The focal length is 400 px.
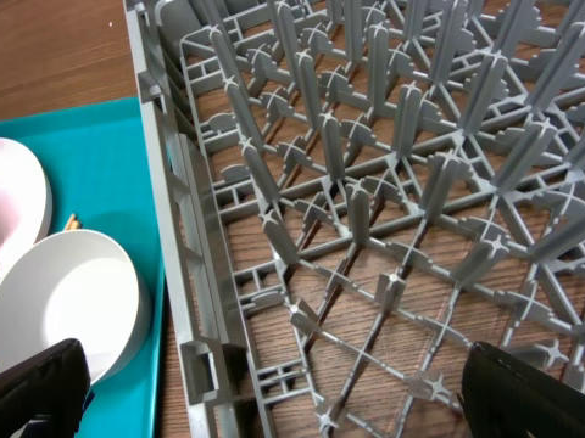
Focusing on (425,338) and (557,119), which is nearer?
(425,338)

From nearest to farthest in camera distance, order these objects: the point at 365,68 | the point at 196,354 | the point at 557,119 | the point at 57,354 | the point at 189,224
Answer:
the point at 57,354, the point at 196,354, the point at 189,224, the point at 557,119, the point at 365,68

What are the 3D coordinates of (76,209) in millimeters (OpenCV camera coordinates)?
(-202, -9, 359)

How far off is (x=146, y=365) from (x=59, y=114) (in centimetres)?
26.9

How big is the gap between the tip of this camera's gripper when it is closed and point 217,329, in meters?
0.15

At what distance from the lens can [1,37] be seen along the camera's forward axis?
47.7 centimetres

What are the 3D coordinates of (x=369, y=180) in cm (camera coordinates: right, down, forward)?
(5.8, -2.9, 30.1)

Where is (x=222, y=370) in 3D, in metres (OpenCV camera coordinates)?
(-0.039, 0.084, 0.217)

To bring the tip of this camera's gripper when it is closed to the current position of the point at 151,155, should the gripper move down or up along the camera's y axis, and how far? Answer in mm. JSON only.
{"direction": "up", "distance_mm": 74}

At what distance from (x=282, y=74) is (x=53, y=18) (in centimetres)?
33.4

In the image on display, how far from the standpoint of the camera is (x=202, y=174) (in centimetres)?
31.6

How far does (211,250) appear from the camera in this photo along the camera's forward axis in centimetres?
26.7

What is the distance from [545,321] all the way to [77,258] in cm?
34.0

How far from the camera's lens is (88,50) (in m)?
0.44

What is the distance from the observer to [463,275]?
25.7cm

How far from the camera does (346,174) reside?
308 millimetres

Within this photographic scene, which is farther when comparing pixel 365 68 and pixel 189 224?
pixel 365 68

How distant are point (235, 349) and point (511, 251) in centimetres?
19.7

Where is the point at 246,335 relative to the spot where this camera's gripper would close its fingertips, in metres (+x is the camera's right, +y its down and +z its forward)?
(-0.028, 0.048, 0.183)

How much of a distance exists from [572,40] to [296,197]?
0.662ft

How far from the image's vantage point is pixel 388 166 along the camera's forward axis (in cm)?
30.5

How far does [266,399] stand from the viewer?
0.27 m

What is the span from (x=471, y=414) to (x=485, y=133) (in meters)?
0.26

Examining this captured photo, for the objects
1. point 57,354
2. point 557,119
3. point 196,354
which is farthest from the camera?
point 557,119

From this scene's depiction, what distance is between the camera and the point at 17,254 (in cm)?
34.6

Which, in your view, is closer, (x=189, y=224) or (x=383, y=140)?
(x=189, y=224)

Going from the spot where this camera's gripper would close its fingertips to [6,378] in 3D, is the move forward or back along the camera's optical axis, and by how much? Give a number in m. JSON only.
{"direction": "back", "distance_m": 0.026}
